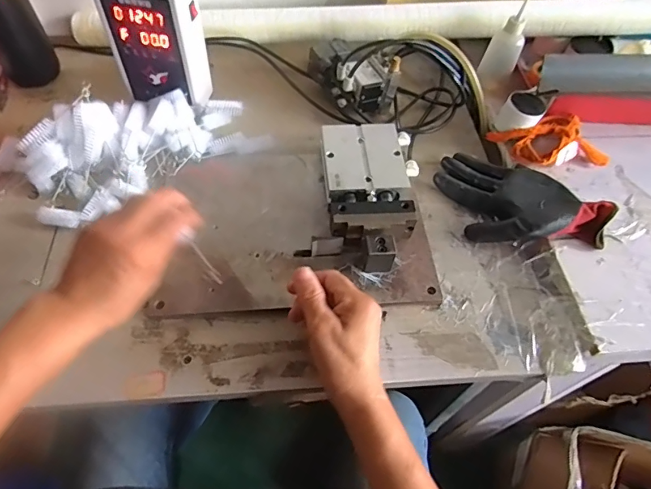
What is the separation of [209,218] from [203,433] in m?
0.70

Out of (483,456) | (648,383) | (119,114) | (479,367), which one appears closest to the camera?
(479,367)

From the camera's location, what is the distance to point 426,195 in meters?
0.60

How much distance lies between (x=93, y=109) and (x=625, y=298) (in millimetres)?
672

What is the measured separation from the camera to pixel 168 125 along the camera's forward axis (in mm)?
596

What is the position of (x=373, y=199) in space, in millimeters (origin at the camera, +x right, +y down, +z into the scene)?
(56, -52, 531)

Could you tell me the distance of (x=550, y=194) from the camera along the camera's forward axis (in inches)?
21.91

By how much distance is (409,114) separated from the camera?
68.6cm

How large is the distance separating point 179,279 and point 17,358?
0.556 ft

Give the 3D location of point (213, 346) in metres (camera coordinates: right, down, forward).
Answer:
(-0.115, 0.106, 0.463)

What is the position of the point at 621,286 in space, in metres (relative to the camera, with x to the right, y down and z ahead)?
(0.330, 0.047, 0.511)

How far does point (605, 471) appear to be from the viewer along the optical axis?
2.556 feet

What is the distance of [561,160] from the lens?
60.5cm

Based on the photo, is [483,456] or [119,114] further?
[483,456]

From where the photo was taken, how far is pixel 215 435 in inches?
40.92

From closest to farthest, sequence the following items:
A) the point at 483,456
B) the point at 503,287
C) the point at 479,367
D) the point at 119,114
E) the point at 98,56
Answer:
the point at 479,367
the point at 503,287
the point at 119,114
the point at 98,56
the point at 483,456

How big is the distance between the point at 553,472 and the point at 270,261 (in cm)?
68.3

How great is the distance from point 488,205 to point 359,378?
1.011 ft

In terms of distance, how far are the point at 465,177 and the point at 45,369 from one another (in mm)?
516

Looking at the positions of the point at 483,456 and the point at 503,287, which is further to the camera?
the point at 483,456

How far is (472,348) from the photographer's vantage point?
0.48 meters

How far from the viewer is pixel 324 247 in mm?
513

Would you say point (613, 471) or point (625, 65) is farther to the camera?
point (613, 471)
